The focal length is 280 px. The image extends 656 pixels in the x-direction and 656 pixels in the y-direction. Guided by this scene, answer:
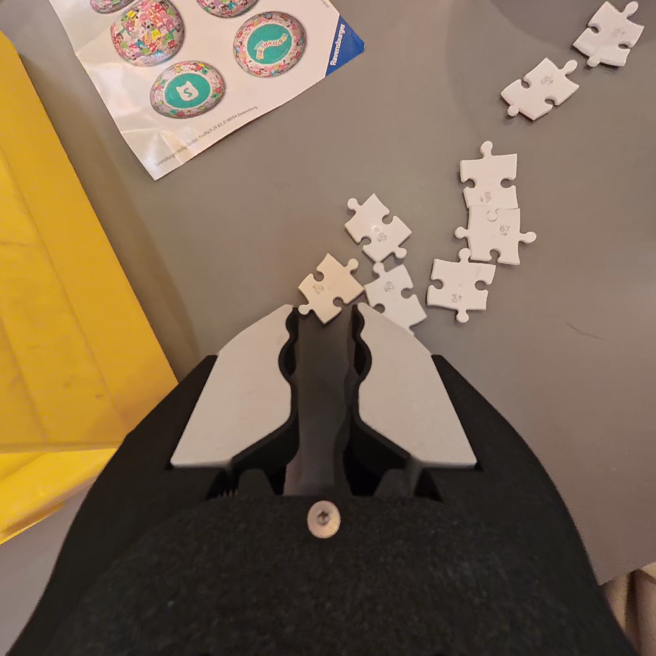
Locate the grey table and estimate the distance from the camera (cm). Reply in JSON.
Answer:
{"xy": [248, 230], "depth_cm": 15.7}

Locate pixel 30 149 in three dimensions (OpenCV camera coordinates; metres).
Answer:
(-0.146, -0.087, 0.135)

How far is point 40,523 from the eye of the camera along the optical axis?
14.8cm

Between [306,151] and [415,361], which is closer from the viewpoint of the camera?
[415,361]

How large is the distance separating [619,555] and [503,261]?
0.142m

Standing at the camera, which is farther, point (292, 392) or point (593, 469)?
point (593, 469)

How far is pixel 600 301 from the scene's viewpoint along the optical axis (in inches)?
5.34

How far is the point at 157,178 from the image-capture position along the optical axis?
0.164m

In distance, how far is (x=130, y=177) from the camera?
16.7cm

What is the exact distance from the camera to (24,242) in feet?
0.324

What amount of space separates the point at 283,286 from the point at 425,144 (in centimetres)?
11.2

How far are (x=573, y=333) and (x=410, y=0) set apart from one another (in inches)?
8.35

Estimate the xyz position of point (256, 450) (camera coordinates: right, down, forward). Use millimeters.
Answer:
(-17, 29, 64)

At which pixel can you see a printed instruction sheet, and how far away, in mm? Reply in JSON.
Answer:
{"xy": [199, 71], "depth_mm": 170}

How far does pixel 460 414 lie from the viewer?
73mm

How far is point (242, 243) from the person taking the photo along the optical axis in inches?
6.15

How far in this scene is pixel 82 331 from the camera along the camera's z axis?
4.04 inches

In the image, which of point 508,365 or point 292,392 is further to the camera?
point 508,365

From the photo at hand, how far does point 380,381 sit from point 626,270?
149mm
